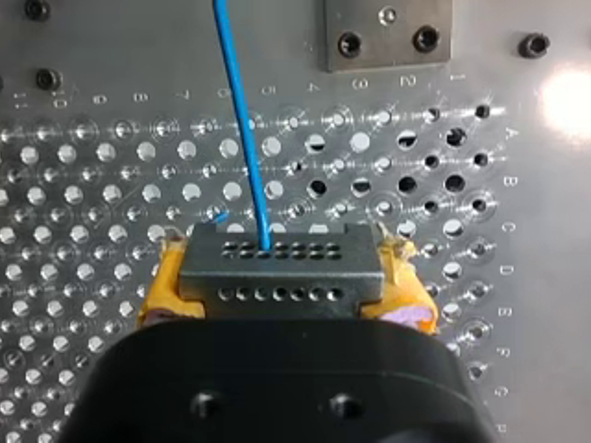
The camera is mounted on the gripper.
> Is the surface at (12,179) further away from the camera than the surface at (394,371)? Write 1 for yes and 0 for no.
1
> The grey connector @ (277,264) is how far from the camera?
12.0 centimetres
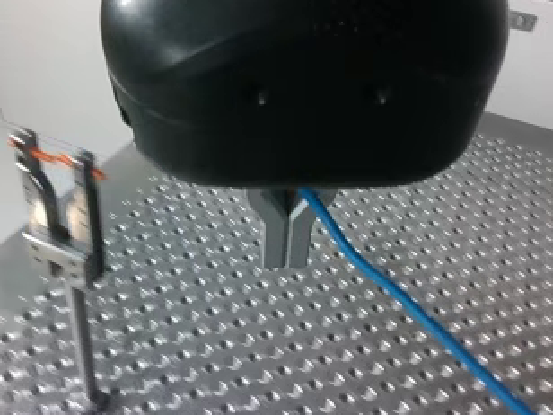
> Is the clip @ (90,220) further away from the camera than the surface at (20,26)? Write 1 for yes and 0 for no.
0
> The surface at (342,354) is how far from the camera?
35.8 centimetres
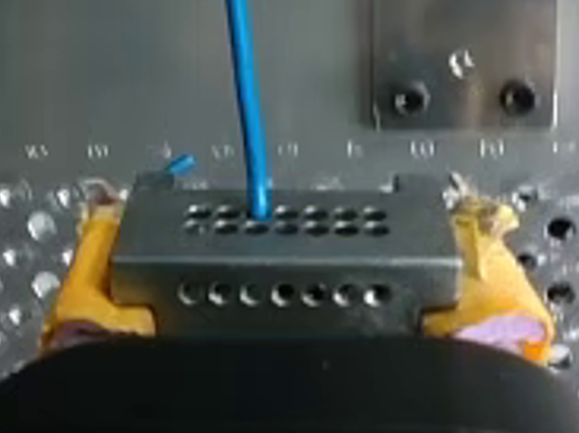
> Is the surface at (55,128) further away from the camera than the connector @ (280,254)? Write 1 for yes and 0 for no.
1
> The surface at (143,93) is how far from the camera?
29.2 centimetres
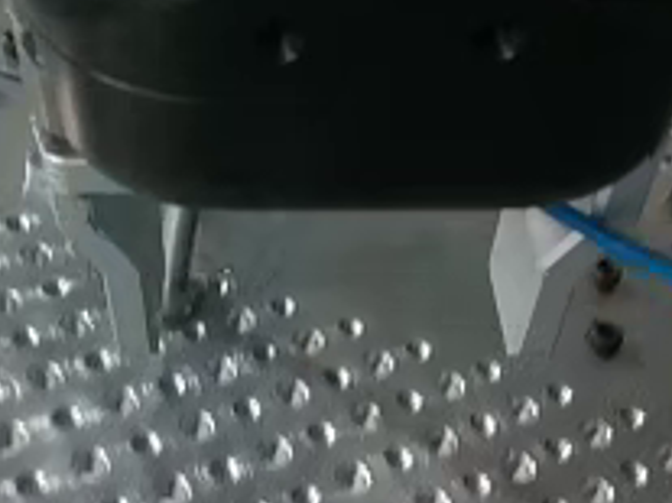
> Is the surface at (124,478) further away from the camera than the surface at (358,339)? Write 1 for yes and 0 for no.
0
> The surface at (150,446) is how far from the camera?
23.7 centimetres
